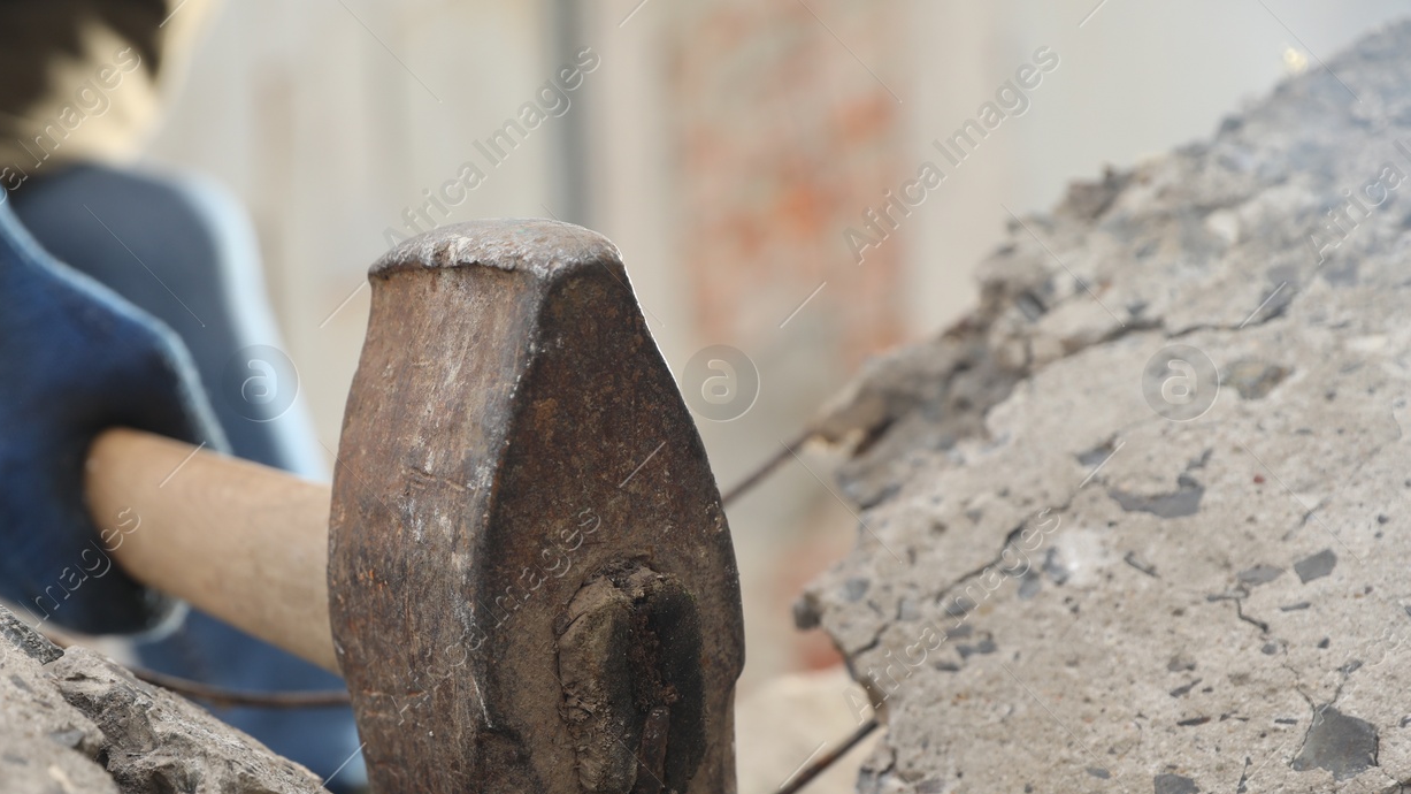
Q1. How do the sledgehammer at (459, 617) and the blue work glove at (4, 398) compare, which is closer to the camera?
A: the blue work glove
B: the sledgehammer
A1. B: the sledgehammer

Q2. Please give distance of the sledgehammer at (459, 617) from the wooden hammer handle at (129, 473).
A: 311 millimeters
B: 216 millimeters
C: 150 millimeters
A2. B: 216 millimeters

